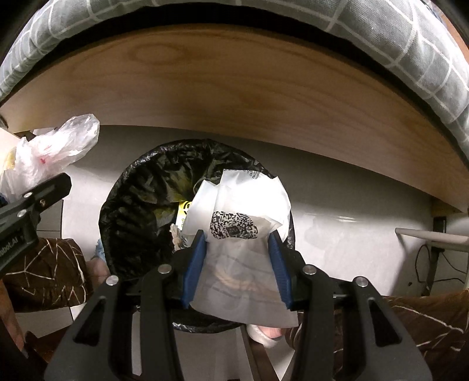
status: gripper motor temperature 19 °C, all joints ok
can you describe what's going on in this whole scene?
two dark gripper arms with blue tips are reaching in from the bottom, around a pale crumpled item with a dark patterned patch on it. behind it is a round opening lined with shiny black plastic. a curved wooden edge and some checked fabric run across the top.
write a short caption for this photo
a gripper with blue tips reaches toward a crumpled white item over a black plastic lining.
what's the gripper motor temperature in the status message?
19 °c
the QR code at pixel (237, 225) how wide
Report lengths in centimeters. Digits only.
1.4
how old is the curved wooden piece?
i can't tell how old the wood is from a photo.
